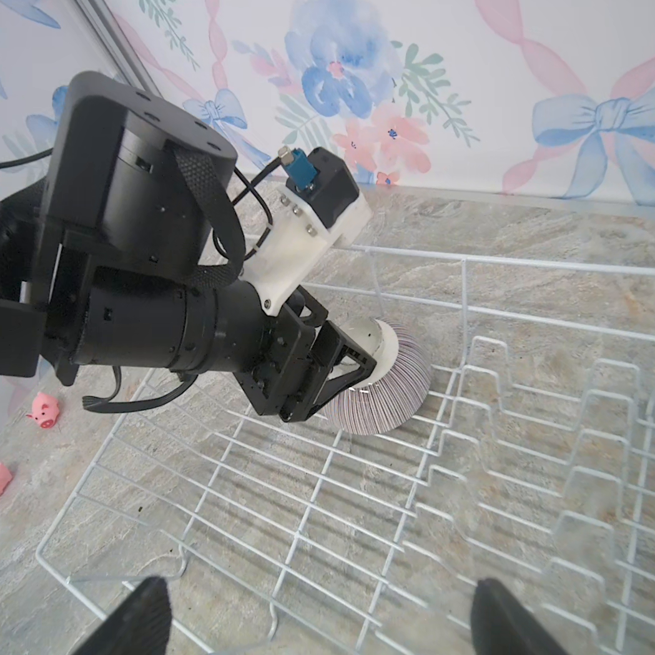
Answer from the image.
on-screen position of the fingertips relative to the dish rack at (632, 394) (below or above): below
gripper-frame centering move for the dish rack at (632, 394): right by 258 millimeters, down by 88 millimeters
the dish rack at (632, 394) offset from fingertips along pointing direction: 229 millimeters
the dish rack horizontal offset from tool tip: right by 258 millimeters
